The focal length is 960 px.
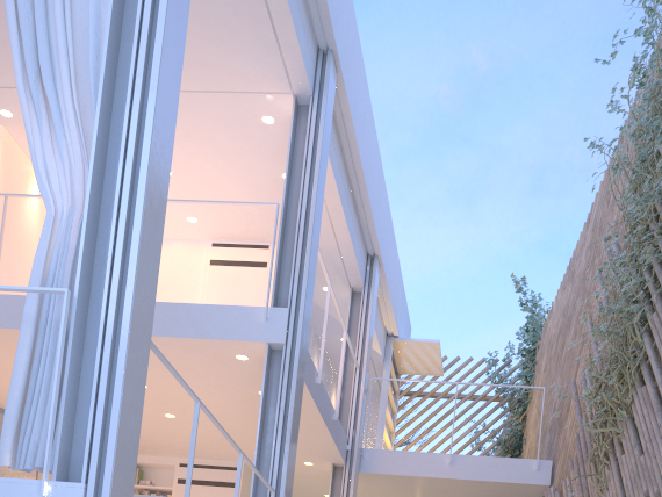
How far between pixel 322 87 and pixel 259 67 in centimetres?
32

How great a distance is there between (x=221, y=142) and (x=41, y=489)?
3.30 meters

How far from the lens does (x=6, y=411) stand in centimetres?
269

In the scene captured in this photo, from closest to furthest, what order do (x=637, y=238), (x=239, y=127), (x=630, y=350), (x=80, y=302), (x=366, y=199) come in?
(x=80, y=302)
(x=630, y=350)
(x=637, y=238)
(x=239, y=127)
(x=366, y=199)

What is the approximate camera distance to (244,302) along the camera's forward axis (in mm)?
6243

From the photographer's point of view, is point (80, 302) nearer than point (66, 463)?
No

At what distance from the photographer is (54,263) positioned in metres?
2.90

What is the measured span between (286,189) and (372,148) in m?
1.46

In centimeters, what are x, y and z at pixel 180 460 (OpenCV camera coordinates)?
(-103, 131, 653)

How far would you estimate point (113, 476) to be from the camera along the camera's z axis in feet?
8.08

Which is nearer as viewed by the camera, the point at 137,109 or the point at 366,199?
the point at 137,109

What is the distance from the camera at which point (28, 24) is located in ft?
10.5

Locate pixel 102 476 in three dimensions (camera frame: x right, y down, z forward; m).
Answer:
(-0.59, 0.54, 2.48)

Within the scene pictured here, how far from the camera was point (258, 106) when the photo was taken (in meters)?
5.27

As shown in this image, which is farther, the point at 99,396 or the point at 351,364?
the point at 351,364

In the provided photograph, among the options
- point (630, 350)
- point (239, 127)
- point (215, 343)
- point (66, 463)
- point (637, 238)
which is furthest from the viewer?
point (239, 127)

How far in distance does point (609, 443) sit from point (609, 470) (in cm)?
17

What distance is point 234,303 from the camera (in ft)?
20.5

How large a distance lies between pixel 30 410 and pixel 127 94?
882 millimetres

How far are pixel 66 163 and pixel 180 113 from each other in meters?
2.43

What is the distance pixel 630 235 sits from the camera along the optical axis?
456 centimetres

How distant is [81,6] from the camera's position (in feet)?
10.7

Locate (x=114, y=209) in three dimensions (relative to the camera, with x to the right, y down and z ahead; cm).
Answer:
(-56, -8, 279)
